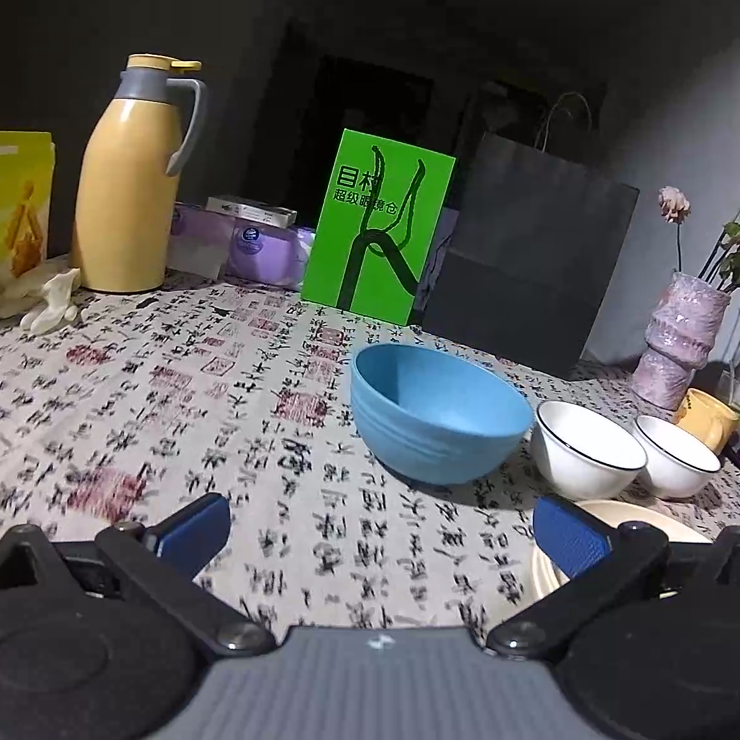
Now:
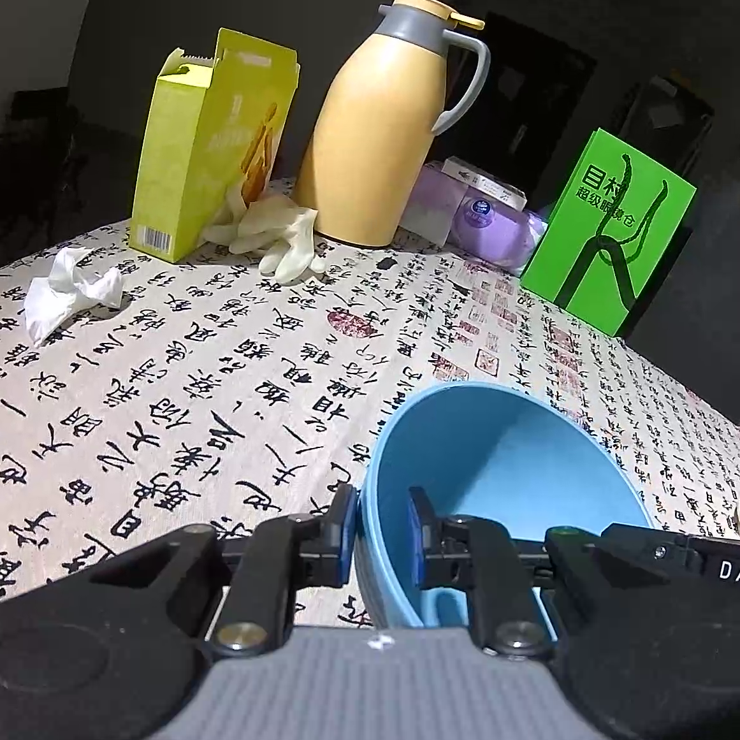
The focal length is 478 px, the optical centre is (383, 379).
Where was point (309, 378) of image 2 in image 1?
[31, 400]
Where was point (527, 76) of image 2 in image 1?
[365, 109]
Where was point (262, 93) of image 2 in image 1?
[15, 176]
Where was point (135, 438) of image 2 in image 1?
out of view
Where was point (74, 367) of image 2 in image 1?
out of view
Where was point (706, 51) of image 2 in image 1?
[536, 46]
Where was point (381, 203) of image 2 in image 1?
[136, 249]
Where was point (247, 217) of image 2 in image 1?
[12, 284]
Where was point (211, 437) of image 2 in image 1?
out of view
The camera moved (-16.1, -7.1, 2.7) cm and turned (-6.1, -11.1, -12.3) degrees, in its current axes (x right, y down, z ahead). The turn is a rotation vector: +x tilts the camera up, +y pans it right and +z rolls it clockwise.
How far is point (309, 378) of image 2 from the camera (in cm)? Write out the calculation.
Same point in image 1: (31, 400)
Lens distortion: too large to triangulate
Depth ≈ 32.5 cm
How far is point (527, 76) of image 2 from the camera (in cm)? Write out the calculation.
Same point in image 1: (365, 109)
Lens distortion: too large to triangulate
Depth ≈ 343.7 cm
